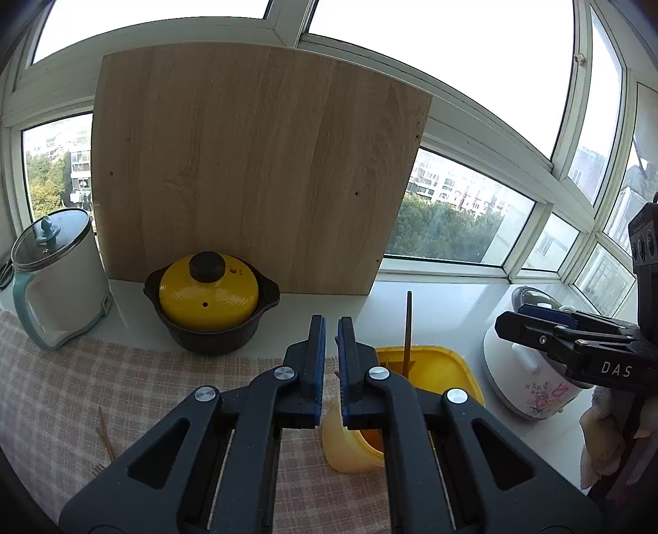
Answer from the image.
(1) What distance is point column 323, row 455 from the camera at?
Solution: ~239 millimeters.
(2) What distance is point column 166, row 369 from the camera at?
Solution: ~271 millimeters.
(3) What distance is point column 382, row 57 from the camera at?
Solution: ~344 millimeters.
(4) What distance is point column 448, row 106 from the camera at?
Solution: ~364 millimeters.
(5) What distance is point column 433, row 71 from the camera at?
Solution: ~387 millimeters.
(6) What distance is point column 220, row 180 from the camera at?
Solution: ~338 millimeters.
